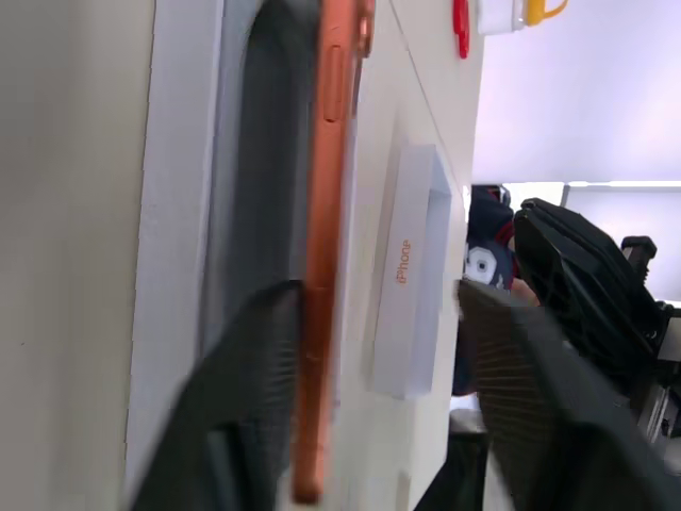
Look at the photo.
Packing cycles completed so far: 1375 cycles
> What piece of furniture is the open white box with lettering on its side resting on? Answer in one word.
Table
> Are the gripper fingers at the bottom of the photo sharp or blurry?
The gripper fingers look blurry.
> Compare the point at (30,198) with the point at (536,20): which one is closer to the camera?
point at (30,198)
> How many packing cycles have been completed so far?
So far, 1375 packing cycles have been completed.
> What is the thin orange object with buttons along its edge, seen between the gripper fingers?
A smartphone
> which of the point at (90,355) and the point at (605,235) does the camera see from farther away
point at (605,235)
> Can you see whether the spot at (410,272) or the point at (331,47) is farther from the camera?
spot at (410,272)
